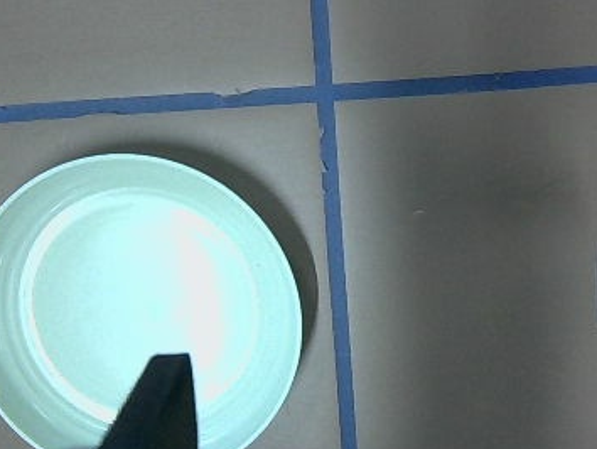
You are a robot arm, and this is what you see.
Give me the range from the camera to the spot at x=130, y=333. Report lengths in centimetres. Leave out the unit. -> 48.6
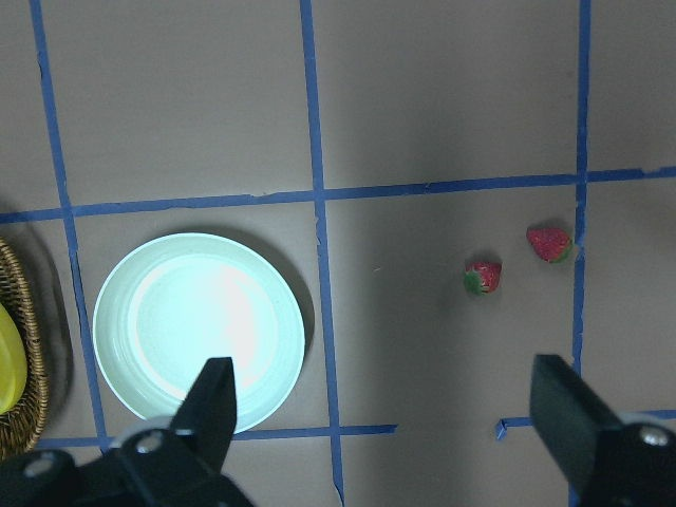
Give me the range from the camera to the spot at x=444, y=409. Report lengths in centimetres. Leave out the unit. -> 47.9
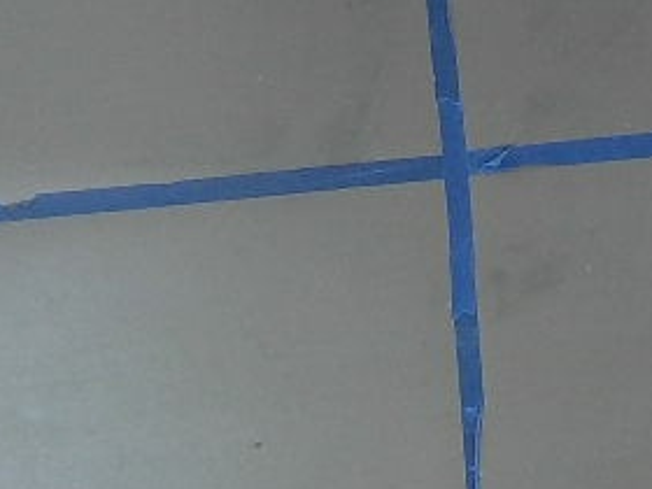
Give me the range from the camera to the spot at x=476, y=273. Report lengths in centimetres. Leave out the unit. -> 44.9
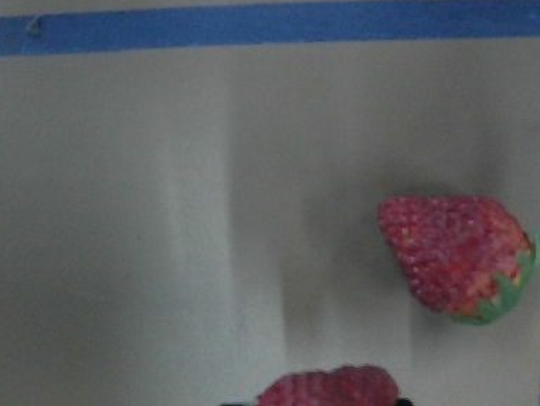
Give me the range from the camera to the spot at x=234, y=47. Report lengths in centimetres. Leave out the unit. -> 16.6
